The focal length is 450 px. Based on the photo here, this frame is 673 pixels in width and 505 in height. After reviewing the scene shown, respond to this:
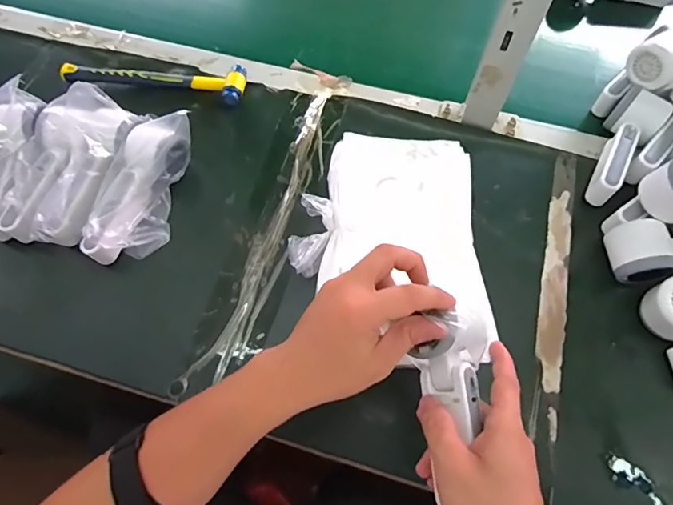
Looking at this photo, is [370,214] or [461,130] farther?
[461,130]

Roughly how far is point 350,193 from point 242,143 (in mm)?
181

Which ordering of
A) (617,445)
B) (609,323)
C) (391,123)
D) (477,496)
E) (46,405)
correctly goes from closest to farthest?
(477,496)
(617,445)
(609,323)
(391,123)
(46,405)

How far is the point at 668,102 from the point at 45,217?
0.726 m

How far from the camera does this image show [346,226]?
1.537ft

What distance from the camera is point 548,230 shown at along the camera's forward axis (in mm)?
518

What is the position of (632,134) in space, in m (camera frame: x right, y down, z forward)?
(0.346, -0.138, 0.519)

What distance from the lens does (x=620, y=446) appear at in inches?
17.45

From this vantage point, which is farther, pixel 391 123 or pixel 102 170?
pixel 391 123

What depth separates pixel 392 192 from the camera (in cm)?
47.3

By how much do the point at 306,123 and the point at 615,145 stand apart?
14.49 inches

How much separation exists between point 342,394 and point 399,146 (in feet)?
0.915

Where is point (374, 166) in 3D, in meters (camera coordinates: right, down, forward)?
(0.040, -0.094, 0.481)

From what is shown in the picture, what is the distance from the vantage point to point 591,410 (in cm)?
45.6

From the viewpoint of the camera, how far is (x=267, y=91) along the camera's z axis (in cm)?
59.9

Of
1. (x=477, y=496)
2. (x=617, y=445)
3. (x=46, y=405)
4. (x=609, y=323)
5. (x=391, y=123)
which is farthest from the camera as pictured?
(x=46, y=405)

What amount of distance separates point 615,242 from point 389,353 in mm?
311

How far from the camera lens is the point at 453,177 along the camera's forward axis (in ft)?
1.582

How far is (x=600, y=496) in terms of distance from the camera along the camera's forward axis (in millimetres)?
420

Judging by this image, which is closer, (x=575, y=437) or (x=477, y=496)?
(x=477, y=496)

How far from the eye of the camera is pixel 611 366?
471 millimetres

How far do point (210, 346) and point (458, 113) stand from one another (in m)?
0.415

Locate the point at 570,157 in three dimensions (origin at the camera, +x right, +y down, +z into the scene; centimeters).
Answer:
(28.9, -11.8, 55.0)
